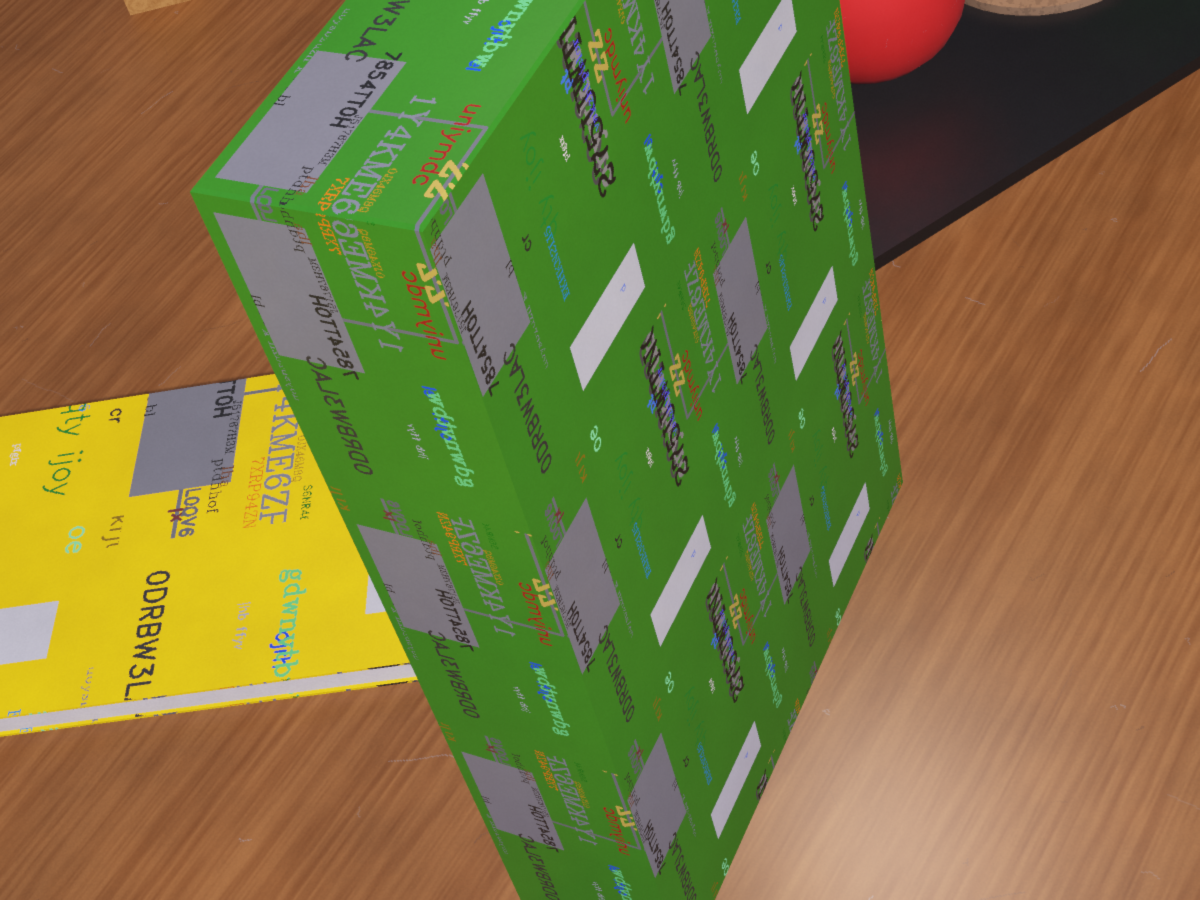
In camera coordinates, the spot at pixel (812, 54) has a depth of 51 centimetres.
Going straight from the spot at pixel (1154, 770) to the spot at pixel (812, 54) covers 24 centimetres.
The range from the camera to the spot at pixel (856, 451) is 62 centimetres.
The z-distance from the camera to the spot at pixel (99, 742) is 67 centimetres.
Between the spot at pixel (1154, 770) and the spot at pixel (479, 153), the nearer to the camera turns out to be the spot at pixel (479, 153).
